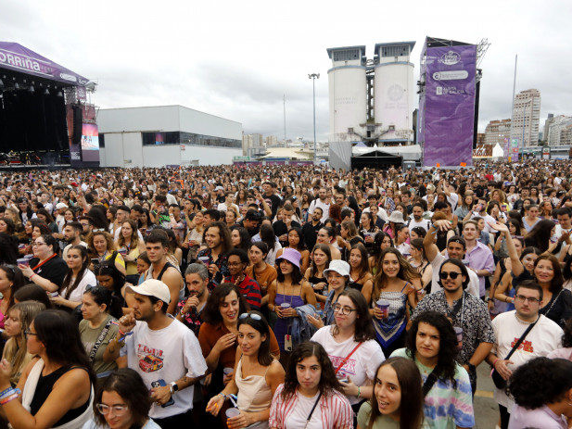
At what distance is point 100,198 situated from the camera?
10.5 meters

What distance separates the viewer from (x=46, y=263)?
424 centimetres

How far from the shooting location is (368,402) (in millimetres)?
2270

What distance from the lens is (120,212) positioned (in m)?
6.41

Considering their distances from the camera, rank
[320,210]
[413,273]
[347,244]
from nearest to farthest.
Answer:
1. [413,273]
2. [347,244]
3. [320,210]

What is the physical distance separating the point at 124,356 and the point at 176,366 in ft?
1.68

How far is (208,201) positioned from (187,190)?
16.9 feet

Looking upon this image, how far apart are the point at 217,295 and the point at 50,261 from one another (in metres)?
2.54

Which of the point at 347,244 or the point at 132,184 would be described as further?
the point at 132,184

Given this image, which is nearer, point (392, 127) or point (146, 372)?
point (146, 372)

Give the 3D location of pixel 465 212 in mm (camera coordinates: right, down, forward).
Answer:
(3974, -40, 8111)

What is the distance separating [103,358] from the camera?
9.19 ft

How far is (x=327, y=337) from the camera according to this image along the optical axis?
9.36ft

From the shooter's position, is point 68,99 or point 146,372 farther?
point 68,99

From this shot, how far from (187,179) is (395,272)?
2009 centimetres

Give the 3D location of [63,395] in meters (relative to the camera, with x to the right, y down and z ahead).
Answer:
(-1.31, 1.07, 2.11)

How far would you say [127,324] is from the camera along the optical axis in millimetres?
2605

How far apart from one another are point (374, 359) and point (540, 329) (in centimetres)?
134

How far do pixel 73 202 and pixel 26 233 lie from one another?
15.4 ft

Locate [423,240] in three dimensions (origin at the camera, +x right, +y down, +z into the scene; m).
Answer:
(1.71, 0.32, 4.55)

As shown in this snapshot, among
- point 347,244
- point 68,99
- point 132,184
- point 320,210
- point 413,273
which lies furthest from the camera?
point 68,99

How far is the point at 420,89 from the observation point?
3818 cm

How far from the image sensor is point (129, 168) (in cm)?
4252
